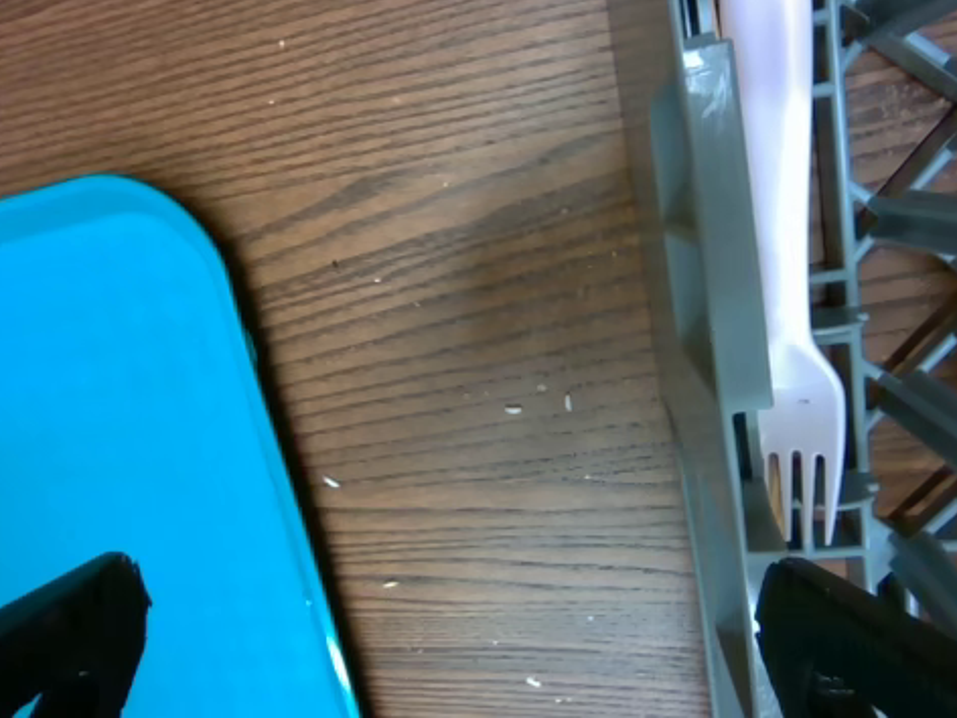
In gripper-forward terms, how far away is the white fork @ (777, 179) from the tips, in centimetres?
10.3
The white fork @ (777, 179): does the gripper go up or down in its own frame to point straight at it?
up
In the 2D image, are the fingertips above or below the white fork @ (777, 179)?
below
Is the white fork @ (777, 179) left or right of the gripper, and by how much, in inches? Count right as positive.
3.3
